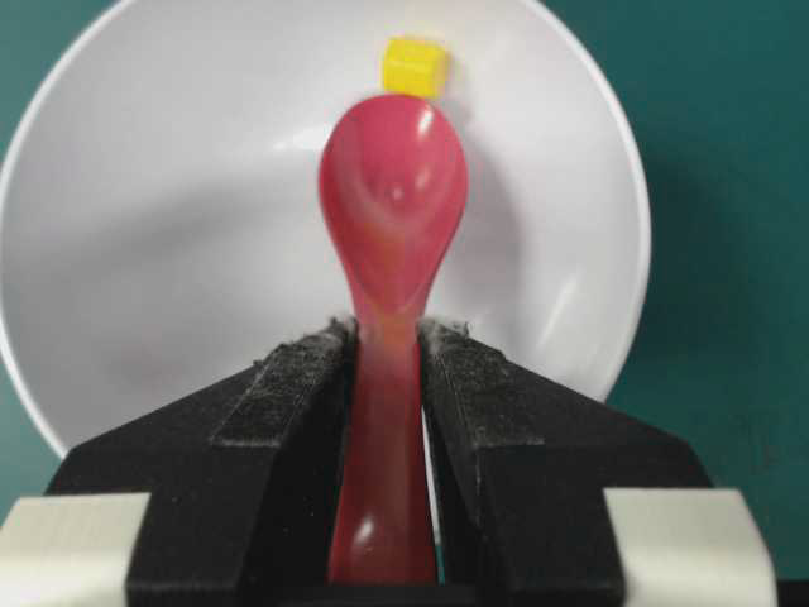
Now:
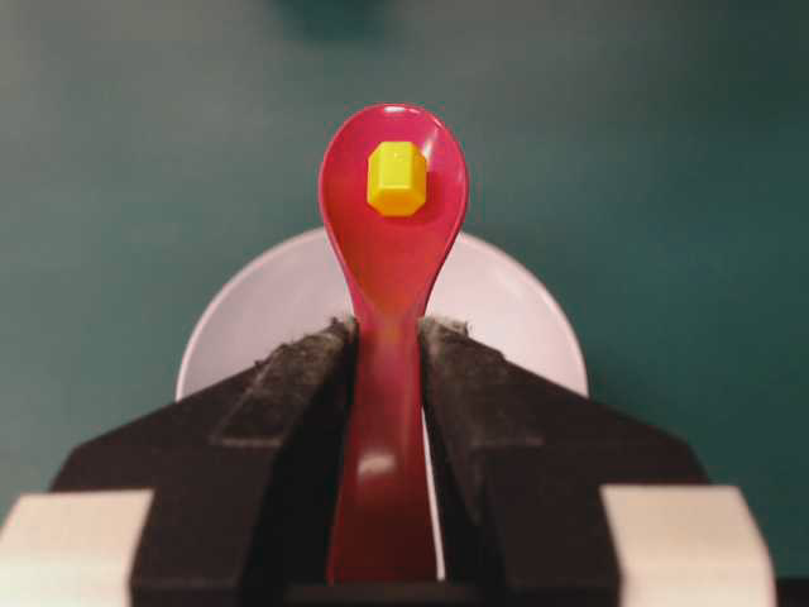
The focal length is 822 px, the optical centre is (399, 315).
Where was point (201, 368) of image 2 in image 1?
[32, 215]
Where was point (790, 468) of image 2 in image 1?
out of view
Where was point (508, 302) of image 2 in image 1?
[516, 59]
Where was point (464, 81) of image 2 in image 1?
out of view
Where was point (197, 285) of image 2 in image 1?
[60, 44]
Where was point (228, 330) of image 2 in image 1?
[71, 144]
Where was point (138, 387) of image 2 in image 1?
out of view
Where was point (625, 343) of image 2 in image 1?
[695, 94]
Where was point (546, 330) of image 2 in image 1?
[577, 110]
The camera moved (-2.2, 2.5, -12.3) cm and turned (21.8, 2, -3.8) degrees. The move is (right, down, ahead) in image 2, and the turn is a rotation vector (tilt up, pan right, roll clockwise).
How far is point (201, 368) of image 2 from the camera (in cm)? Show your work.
In image 1: (32, 215)
Lens distortion: small
Without the rotation = (32, 215) rotated by (-21.8, -2, 3.8) degrees = (-14, 507)
Disparity in x = -14 - 201 = -215 px
Pixels from centre = -14 - 399 = -413 px
Depth = (focal length × move right - pixels from centre × move ahead) / disparity = (822 × (-2.2) - (-413) × (-12.3)) / (-215) = (-1808.4 - 5079.9) / (-215) = -6888.3 / (-215) = 32.0 cm
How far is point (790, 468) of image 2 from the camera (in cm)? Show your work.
In image 1: out of view, so can't triangulate
Estimated depth ≈ 35.8 cm
